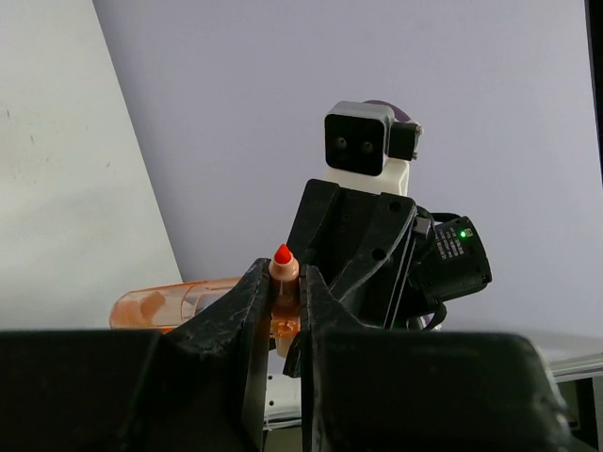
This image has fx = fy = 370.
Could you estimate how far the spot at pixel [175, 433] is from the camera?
4.9 cm.
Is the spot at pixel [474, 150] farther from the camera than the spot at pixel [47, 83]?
Yep.
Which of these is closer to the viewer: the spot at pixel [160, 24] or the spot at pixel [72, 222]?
The spot at pixel [72, 222].
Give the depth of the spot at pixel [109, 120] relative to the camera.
64.2 cm.
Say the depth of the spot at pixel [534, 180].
72.4 cm.
